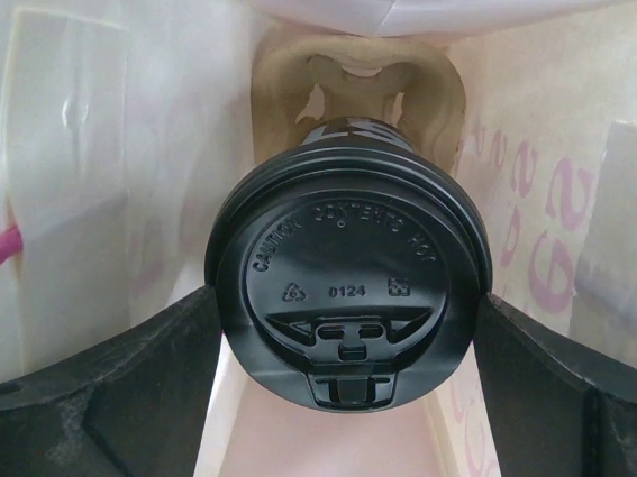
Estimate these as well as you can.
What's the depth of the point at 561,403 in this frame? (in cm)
8.1 cm
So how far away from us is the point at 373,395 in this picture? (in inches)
5.9 in
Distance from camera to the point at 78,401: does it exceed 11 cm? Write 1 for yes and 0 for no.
0
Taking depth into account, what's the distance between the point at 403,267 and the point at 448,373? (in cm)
3.7 cm
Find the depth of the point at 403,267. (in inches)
5.2 in
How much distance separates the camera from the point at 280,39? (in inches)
8.3 in
